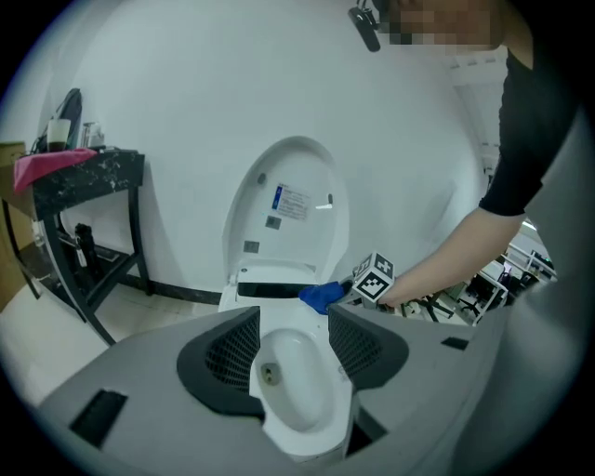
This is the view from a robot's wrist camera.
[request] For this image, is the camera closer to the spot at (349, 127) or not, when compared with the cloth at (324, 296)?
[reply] No.
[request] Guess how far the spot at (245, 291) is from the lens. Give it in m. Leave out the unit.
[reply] 0.413
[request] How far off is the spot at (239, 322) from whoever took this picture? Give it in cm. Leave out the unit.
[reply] 8.1
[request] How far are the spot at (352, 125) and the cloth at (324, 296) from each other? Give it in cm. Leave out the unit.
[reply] 72.0
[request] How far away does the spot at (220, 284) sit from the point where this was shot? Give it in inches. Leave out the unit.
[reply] 29.5
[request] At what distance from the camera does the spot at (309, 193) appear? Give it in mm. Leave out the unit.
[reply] 497
